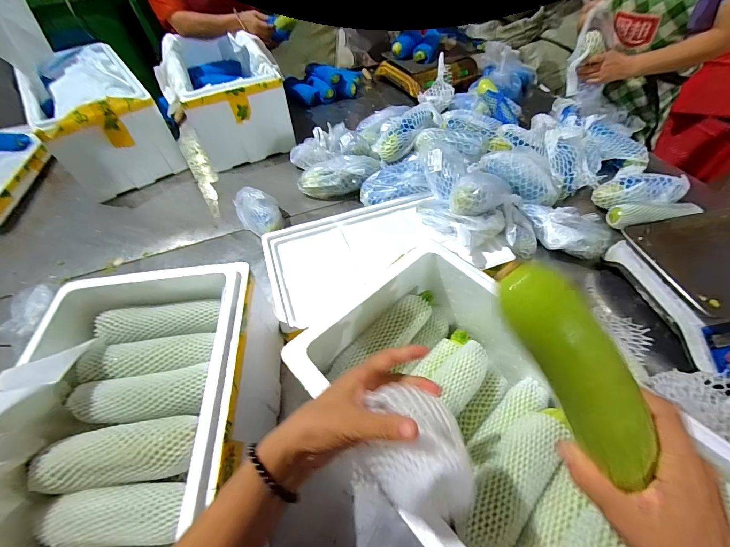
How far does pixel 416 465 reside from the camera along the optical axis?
0.246m

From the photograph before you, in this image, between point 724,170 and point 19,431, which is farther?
point 724,170

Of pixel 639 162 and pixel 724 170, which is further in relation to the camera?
pixel 724 170

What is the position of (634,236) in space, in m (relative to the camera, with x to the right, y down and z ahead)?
(0.579, -0.079, 0.676)

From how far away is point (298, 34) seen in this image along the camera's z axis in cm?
218.5

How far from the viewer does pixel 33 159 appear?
1.035 metres

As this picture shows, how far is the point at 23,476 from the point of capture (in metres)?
0.382

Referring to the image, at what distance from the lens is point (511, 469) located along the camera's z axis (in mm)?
366

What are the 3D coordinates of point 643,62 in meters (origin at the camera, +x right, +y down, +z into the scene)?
(0.776, -0.588, 0.877)

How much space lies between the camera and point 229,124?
941 millimetres

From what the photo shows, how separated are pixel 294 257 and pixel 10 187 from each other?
939 mm

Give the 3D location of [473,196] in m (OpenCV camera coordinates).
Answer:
(0.236, -0.167, 0.685)

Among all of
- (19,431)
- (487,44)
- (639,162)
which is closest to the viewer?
(19,431)

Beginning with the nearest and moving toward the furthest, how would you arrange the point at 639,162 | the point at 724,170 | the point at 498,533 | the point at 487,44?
the point at 498,533, the point at 639,162, the point at 487,44, the point at 724,170

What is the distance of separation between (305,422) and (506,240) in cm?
63.0

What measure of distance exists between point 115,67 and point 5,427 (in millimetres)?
1110

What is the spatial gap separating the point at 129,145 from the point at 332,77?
2.473ft

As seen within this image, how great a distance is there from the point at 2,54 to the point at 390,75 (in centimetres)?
114.6

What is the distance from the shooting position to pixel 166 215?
94.4 cm

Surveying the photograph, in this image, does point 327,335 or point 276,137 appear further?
point 276,137

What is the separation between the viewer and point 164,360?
1.519ft

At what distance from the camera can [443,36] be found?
1302 mm

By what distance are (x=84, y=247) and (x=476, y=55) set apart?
1487mm
